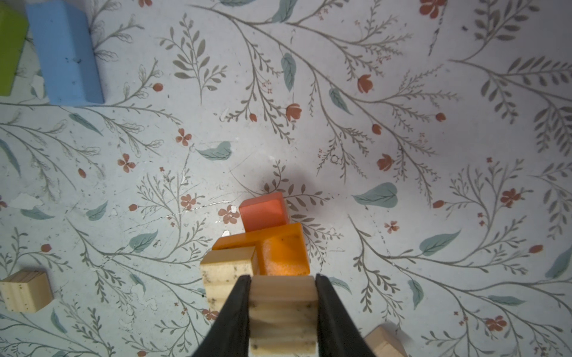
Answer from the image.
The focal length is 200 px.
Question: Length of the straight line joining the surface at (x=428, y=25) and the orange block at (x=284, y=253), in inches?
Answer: It comes to 6.6 inches.

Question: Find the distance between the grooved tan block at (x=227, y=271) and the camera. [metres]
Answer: 0.109 metres or so.

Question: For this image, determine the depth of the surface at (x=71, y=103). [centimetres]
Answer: Its depth is about 14.4 centimetres.

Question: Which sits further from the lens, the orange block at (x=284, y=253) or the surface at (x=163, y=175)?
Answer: My answer is the surface at (x=163, y=175).

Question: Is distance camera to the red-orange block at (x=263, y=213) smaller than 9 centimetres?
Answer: No

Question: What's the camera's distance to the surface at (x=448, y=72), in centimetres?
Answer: I'd estimate 13.7 centimetres.

